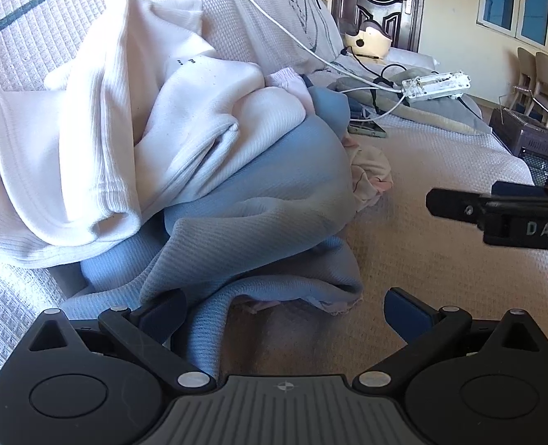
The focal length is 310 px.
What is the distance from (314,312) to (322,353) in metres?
0.04

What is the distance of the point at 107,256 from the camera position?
7.56 inches

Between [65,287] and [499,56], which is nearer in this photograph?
[65,287]

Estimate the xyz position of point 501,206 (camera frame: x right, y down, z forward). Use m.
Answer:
(0.115, -0.008, 0.128)

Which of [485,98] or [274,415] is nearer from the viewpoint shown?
[274,415]

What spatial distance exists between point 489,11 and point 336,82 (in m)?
3.38

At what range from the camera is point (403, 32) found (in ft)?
9.06

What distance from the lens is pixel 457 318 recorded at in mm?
85

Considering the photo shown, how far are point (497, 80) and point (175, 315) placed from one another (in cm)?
395.1

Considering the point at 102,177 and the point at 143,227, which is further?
the point at 143,227

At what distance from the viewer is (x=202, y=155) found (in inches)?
7.84

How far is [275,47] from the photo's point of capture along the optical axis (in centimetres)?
66.9

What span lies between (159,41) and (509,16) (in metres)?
3.97

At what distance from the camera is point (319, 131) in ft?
0.92

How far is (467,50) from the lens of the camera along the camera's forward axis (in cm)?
257.9

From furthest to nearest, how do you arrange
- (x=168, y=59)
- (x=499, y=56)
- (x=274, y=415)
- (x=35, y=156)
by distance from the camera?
(x=499, y=56)
(x=168, y=59)
(x=35, y=156)
(x=274, y=415)

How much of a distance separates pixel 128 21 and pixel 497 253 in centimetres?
45.2

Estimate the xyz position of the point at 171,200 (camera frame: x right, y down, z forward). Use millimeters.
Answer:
(-69, -15, 203)

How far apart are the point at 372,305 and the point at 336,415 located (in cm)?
24.1

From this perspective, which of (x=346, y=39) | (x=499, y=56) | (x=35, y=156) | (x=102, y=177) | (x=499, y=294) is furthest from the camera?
(x=499, y=56)

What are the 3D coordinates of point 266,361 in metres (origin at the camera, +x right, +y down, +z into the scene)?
(-0.007, 0.113, 0.236)

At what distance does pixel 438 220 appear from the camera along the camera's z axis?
0.37 m

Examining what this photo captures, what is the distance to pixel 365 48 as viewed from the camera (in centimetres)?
143.6
